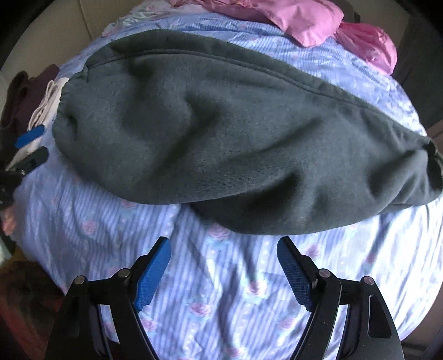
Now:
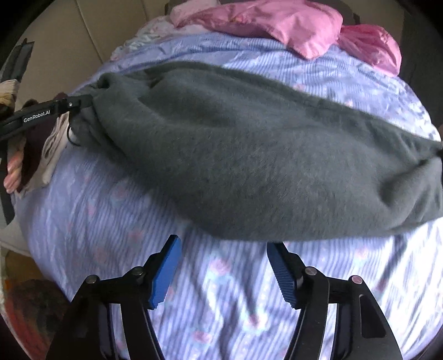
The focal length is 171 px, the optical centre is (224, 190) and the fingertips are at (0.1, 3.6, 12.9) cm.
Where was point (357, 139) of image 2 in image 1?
[351, 127]
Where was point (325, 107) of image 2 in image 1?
[323, 92]
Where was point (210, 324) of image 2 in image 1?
[208, 294]
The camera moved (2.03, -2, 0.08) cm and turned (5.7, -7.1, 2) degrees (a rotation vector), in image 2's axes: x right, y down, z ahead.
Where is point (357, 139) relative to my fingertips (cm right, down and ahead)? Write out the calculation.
In image 1: (351, 127)
Lens distortion: too large to triangulate
Estimated depth ≈ 15.8 cm
Right of the camera ≈ 16.6 cm
Down from the camera ≈ -6.4 cm
From the fingertips = (right, down, depth) − fingertips = (16.6, -6.4, 15.8) − (0.1, 3.6, 12.9) = (16.5, -10.0, 2.9) cm
Would closing now pinch that exact spot? no
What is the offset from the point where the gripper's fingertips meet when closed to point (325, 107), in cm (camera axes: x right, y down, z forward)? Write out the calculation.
In image 1: (323, 92)
Lens distortion: too large to triangulate
Estimated depth ≈ 18.3 cm
Right of the camera ≈ 13.8 cm
Down from the camera ≈ -11.5 cm
From the fingertips = (right, down, depth) − fingertips = (13.8, -11.5, 18.3) − (0.1, 3.6, 12.9) = (13.7, -15.1, 5.4) cm
Would closing now pinch that exact spot? no
